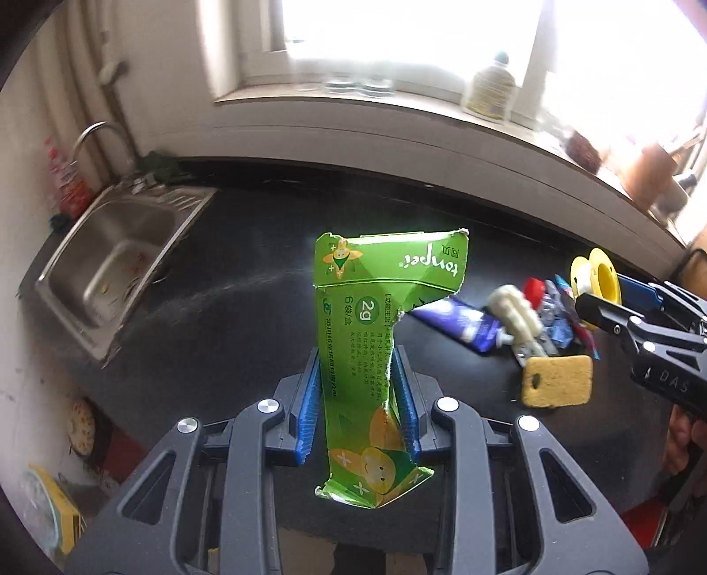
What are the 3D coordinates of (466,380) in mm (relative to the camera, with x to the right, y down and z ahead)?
(137, 109, 300)

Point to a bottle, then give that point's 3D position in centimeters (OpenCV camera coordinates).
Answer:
(488, 89), at (20.7, -31.0, 29.5)

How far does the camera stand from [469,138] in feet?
1.099

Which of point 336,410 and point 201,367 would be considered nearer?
point 336,410

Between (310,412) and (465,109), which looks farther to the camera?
(465,109)

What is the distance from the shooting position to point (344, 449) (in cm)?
10.7

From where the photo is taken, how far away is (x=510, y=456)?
0.061 meters

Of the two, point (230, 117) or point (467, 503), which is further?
point (230, 117)

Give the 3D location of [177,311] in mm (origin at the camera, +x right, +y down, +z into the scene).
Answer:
(-255, 30, 335)

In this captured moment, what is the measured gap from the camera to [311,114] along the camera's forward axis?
0.374m

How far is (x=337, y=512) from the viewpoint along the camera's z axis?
21.4 cm

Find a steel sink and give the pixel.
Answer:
(119, 261)

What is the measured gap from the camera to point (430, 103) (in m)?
0.351

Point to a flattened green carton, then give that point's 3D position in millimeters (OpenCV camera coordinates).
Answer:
[376, 319], at (8, 10, 93)

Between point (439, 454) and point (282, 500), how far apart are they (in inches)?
9.96

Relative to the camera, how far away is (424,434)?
2.75 inches

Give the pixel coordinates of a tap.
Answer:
(90, 127)

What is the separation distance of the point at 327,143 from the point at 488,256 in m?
0.330

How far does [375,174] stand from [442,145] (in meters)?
0.130

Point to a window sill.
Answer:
(398, 102)

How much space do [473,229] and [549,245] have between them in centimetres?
16.9

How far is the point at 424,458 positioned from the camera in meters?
0.065

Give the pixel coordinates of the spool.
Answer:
(594, 277)
